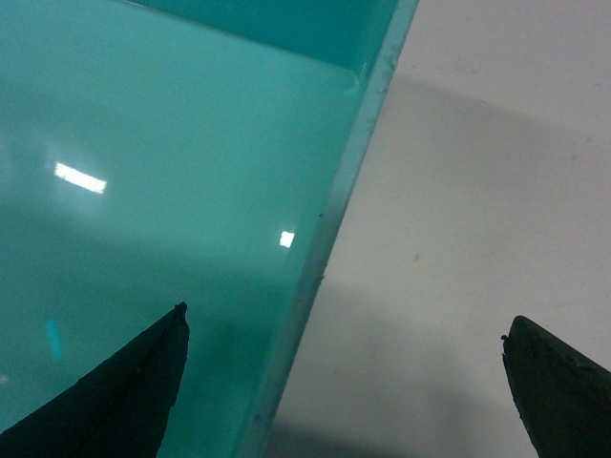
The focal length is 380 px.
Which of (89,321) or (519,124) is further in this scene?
(519,124)

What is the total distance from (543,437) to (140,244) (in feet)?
0.497

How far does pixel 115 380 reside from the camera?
72 millimetres

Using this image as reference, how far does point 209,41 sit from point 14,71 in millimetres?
89

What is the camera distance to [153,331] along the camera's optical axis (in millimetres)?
87

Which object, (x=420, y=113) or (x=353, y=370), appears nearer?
(x=353, y=370)

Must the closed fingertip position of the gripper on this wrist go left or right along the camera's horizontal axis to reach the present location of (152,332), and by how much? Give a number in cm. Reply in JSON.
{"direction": "left", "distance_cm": 4.6}

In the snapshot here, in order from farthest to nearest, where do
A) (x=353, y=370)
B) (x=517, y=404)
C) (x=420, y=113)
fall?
(x=420, y=113)
(x=353, y=370)
(x=517, y=404)

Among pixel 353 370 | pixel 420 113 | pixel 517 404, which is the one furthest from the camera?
pixel 420 113

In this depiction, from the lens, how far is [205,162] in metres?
0.167

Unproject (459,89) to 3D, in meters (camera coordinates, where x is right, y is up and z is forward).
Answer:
(0.069, 0.069, 0.177)

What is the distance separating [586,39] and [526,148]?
6.6 cm

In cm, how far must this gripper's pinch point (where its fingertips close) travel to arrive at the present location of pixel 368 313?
5.8

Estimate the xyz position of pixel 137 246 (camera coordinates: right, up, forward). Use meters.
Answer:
(-0.074, -0.004, 0.160)

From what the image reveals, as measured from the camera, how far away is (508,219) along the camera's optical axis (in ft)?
0.546

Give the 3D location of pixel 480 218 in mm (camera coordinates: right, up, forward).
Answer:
(74, 8, 166)

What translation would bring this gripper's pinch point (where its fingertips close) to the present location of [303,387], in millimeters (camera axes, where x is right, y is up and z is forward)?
(-13, -36, 47)

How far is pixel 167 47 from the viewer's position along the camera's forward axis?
0.576 ft

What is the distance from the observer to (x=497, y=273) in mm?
162

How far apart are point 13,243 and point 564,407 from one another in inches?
7.81

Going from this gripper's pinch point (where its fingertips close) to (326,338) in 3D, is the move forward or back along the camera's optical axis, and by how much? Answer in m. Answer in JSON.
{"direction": "forward", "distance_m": 0.053}

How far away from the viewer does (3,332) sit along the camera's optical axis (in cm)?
15.3

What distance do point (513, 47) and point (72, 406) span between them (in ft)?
0.713

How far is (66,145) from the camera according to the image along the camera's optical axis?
0.167 m

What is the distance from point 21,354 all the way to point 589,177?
0.254 m

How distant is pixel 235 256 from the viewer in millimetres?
161
